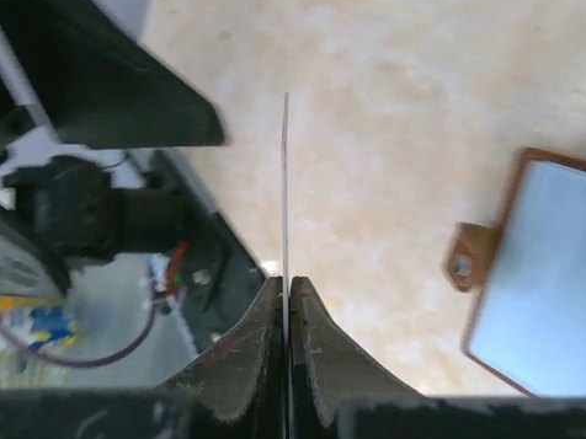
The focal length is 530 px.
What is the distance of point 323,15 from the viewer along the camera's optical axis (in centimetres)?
36.3

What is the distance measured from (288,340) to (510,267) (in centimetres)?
16.0

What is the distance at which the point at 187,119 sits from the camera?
6.23 inches

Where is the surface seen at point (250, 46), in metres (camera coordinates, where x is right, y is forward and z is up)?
(-0.035, 0.442, 0.144)

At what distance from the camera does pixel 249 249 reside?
436mm

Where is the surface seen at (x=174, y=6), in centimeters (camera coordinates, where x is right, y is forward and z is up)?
(-13.0, 58.0, 23.3)

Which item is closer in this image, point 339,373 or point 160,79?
point 339,373

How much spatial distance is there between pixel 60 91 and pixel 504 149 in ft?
0.621

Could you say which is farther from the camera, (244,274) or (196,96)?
(244,274)

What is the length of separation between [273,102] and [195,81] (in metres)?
0.154

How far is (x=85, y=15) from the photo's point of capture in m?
0.153

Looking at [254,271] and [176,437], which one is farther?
[254,271]

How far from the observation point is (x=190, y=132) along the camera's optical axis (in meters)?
0.161

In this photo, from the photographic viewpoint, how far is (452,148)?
27.1 centimetres

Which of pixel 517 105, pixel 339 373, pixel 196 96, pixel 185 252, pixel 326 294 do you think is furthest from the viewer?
pixel 185 252

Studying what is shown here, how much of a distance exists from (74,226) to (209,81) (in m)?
0.182

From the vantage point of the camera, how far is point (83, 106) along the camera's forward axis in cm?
17.4

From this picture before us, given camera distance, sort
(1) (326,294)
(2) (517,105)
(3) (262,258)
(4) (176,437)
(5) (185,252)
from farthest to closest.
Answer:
(5) (185,252) → (3) (262,258) → (1) (326,294) → (2) (517,105) → (4) (176,437)

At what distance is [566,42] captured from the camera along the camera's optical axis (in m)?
0.223

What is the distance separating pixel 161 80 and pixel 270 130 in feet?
0.866

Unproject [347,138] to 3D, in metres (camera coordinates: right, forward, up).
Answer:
(0.035, 0.339, 0.052)

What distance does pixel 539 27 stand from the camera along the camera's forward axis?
0.234 m

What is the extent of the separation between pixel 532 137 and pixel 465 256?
0.062 meters
